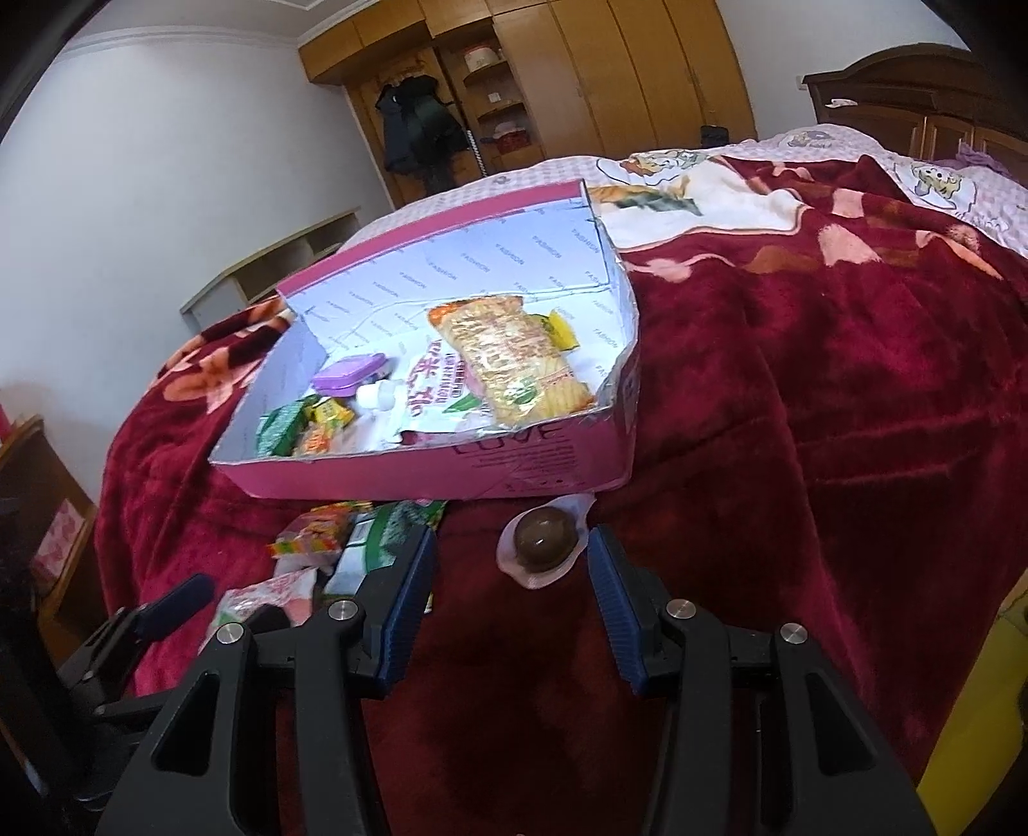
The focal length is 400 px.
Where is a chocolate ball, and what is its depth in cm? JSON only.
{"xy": [544, 535], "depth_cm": 15.5}
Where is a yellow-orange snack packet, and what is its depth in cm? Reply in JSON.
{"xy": [530, 384], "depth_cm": 16.3}
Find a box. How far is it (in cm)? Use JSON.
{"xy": [540, 245], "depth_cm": 24.5}
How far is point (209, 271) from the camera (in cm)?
132.9
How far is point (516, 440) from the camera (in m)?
0.15
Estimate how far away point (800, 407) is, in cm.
15.4
